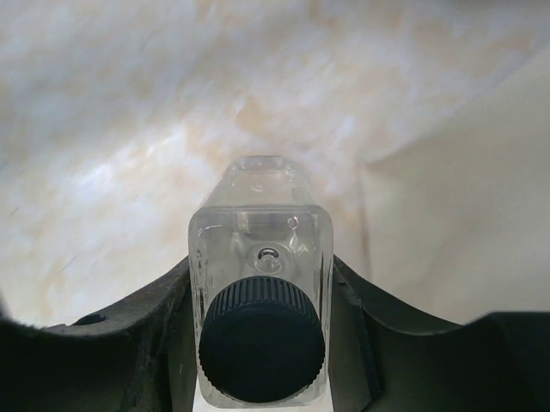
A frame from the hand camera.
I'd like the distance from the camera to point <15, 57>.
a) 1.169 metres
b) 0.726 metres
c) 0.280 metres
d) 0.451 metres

c)

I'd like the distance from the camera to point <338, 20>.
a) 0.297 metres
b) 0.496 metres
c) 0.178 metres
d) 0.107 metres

a)

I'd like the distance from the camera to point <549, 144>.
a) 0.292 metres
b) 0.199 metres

a)

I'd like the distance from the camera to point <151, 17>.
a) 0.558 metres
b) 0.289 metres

b)

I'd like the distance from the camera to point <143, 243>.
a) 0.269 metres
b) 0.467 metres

a)

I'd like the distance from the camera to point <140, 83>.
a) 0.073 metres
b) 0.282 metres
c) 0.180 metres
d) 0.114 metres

b)

